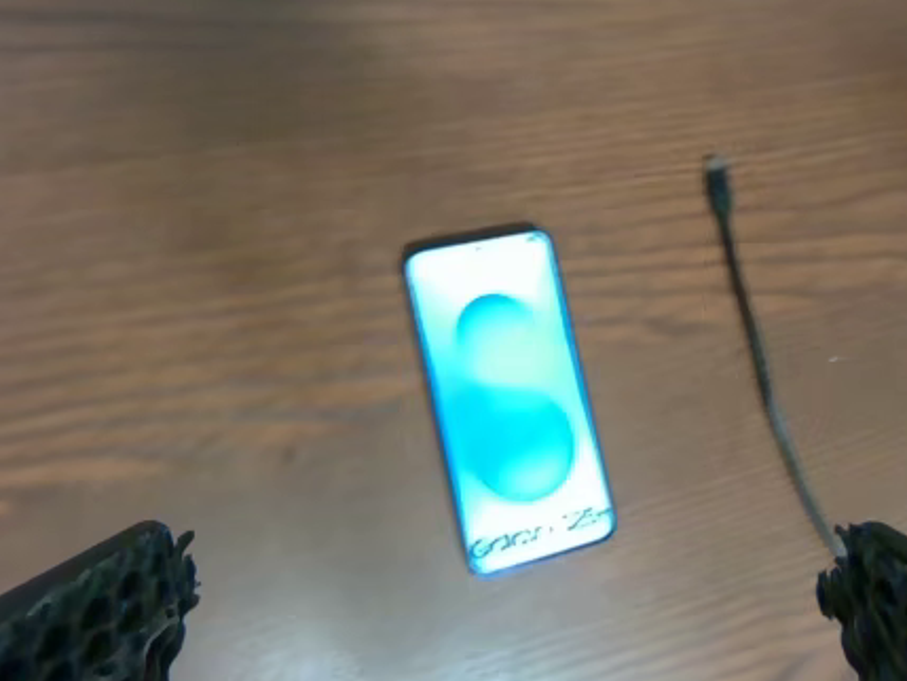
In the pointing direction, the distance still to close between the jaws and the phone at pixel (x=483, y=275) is 0.24m.
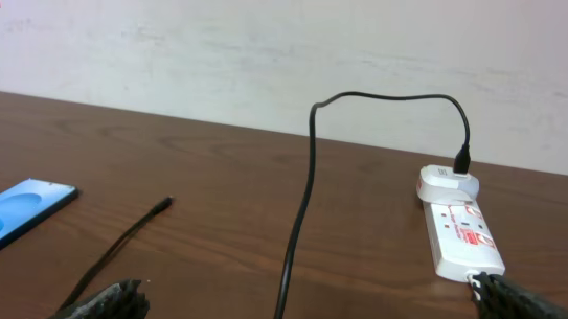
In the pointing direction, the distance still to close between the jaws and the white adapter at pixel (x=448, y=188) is 0.29m.
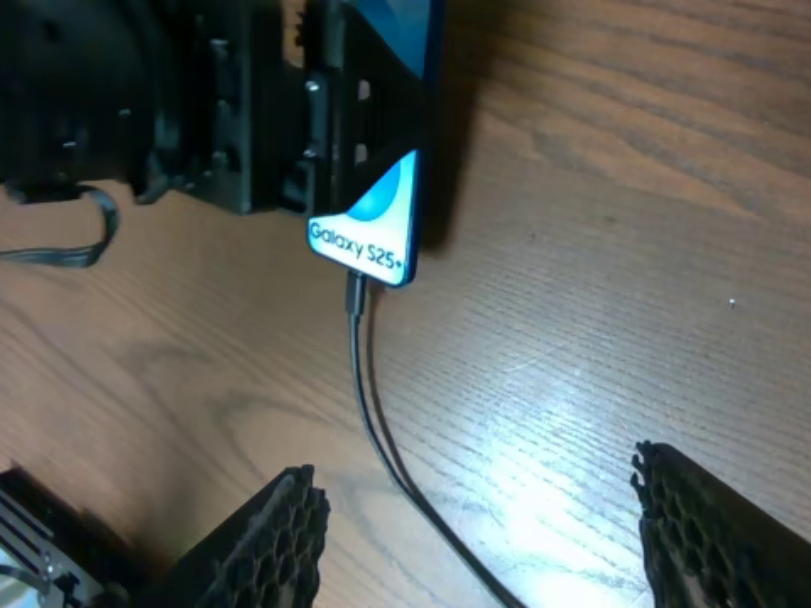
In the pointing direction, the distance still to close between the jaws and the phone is 0.18m.
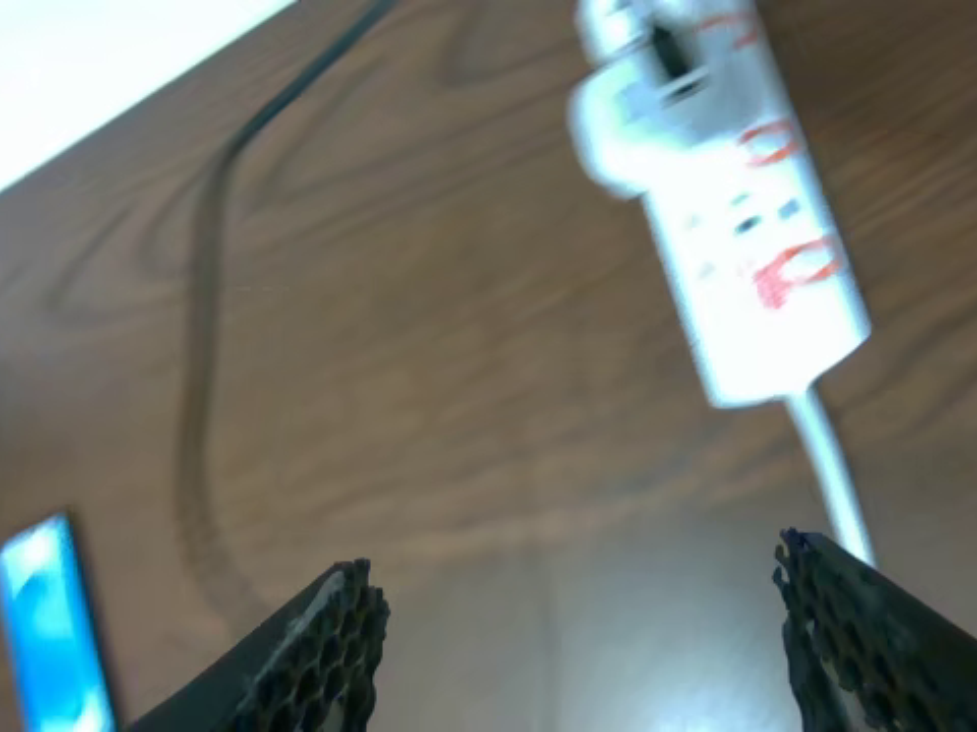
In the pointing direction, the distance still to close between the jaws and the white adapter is 0.21m.
